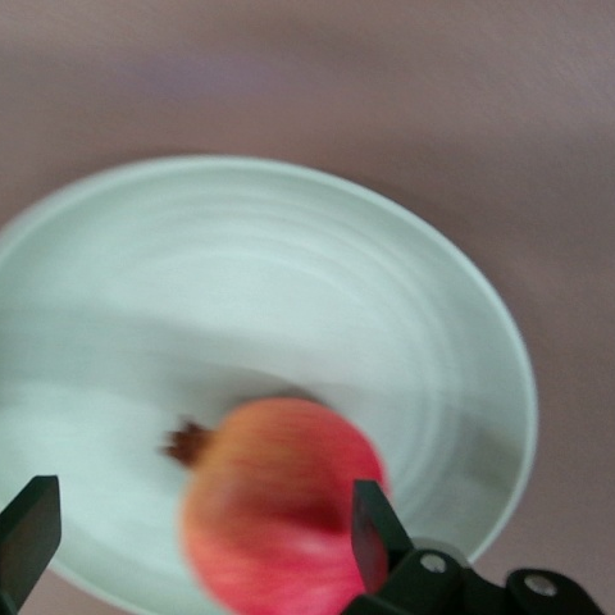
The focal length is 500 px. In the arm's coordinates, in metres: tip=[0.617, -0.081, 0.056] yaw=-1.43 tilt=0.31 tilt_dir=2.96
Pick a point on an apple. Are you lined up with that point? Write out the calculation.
Apple: pixel (277, 514)
Going straight down, the gripper lands at: (210, 489)
Error right in the image ≈ 0.023 m
Error up in the image ≈ 0.003 m
Image right, in the arm's axes = (cos(yaw), sin(yaw)) = (cos(-1.43), sin(-1.43)) = (0.140, -0.990)
Image up, in the arm's axes = (-sin(yaw), cos(yaw)) = (0.990, 0.140)
Move = error right × image right + error up × image up = 0.023 × (0.140, -0.990) + 0.003 × (0.990, 0.140) = (0.006, -0.022) m
Target = tip + move = (0.617, -0.081) + (0.006, -0.022) = (0.623, -0.103) m
Distance to move = √(0.006² + (-0.022)²) = 0.023 m
Lined up (within 0.02 m)? 0.023 ≥ 0.02, so no
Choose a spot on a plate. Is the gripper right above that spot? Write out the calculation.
Plate: pixel (151, 283)
Going straight down, the gripper lands at: (210, 489)
Error right in the image ≈ -0.028 m
Error up in the image ≈ 0.053 m
Image right, in the arm's axes = (cos(yaw), sin(yaw)) = (cos(-1.43), sin(-1.43)) = (0.140, -0.990)
Image up, in the arm's axes = (-sin(yaw), cos(yaw)) = (0.990, 0.140)
Move = error right × image right + error up × image up = -0.028 × (0.140, -0.990) + 0.053 × (0.990, 0.140) = (0.049, 0.035) m
Target = tip + move = (0.617, -0.081) + (0.049, 0.035) = (0.666, -0.046) m
Distance to move = √(0.049² + 0.035²) = 0.060 m
Lined up (within 0.02 m)? 0.060 ≥ 0.02, so no
